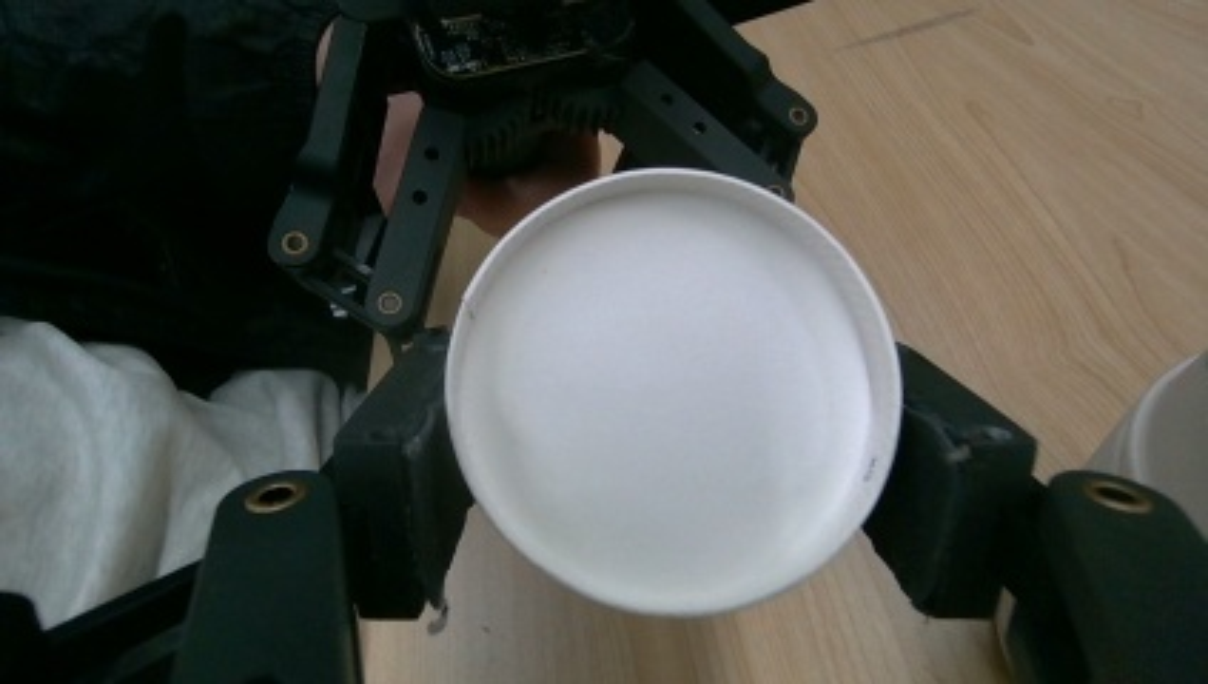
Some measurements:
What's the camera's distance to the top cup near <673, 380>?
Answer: 7.8 centimetres
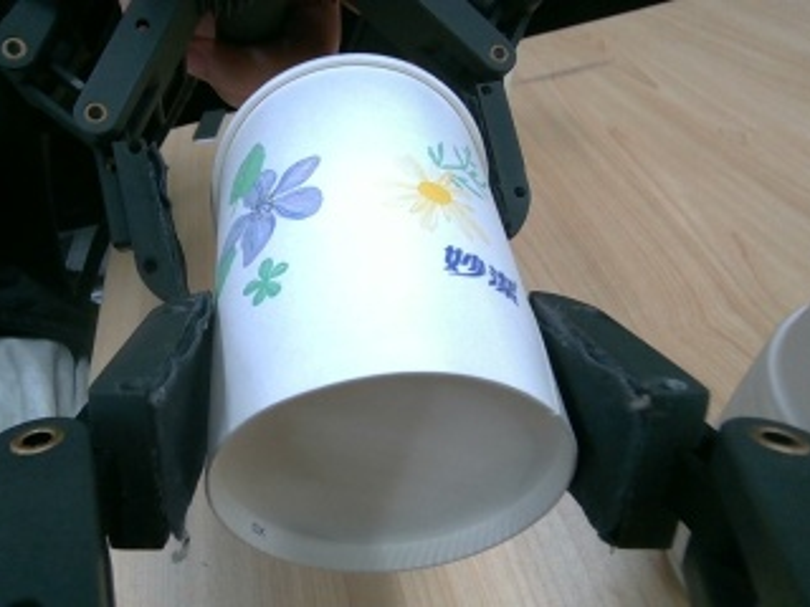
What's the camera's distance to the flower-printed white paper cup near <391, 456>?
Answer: 7.9 centimetres
